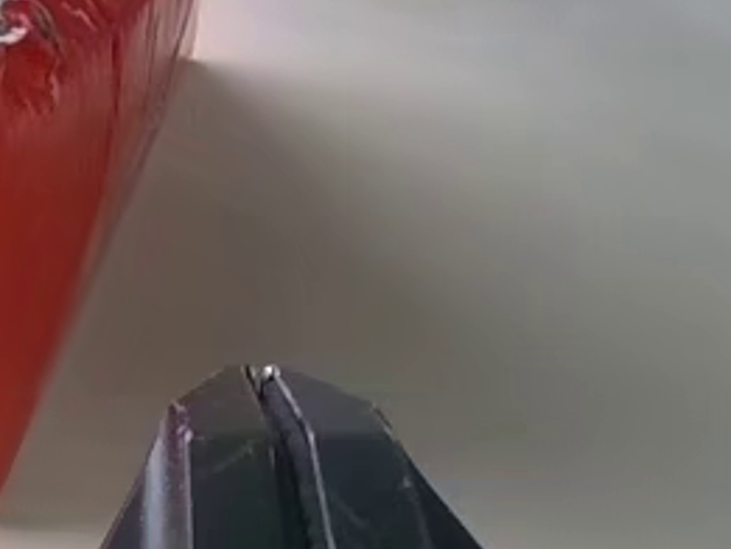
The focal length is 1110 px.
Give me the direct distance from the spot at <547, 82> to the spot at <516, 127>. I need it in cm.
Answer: approximately 3.8 centimeters
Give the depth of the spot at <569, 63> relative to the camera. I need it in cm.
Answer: approximately 38.1 centimeters
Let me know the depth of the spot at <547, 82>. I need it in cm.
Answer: approximately 36.6 centimeters
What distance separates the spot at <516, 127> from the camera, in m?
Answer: approximately 0.335 meters
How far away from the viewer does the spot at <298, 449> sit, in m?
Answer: approximately 0.075 meters
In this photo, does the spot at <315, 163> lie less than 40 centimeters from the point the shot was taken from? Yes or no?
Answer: yes
